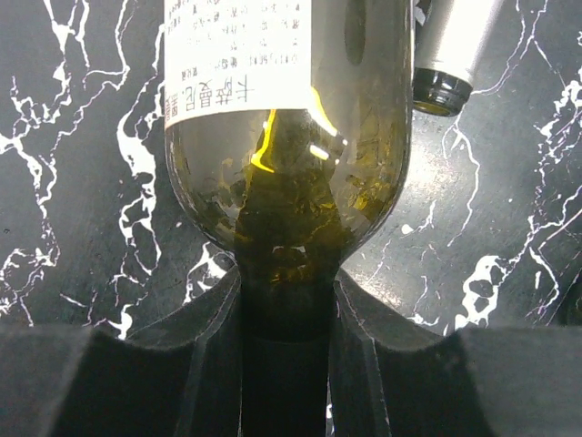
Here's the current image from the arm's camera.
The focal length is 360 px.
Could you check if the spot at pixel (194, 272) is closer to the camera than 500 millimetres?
Yes.
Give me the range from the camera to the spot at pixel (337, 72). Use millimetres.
That's 80 millimetres.
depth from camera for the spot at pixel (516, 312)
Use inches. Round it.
Around 9 inches.
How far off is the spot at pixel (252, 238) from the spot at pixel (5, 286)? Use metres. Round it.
Roughly 0.19 metres.
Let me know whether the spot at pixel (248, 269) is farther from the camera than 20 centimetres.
No.
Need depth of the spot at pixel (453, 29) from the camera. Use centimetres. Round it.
The spot at pixel (453, 29) sits about 15 centimetres away.
